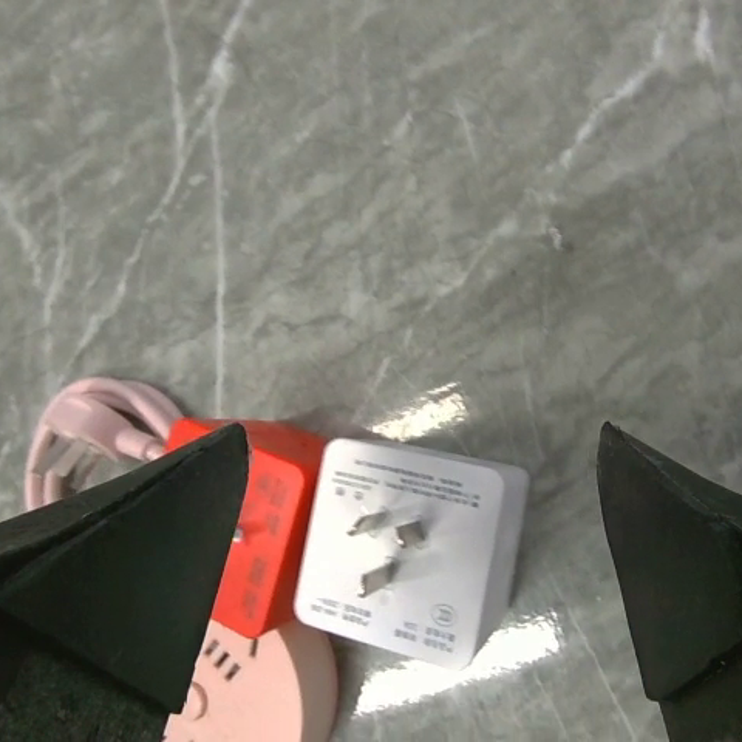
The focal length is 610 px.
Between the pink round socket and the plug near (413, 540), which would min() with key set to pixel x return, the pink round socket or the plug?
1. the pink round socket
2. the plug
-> 1
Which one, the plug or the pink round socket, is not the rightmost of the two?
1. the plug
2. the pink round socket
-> 2
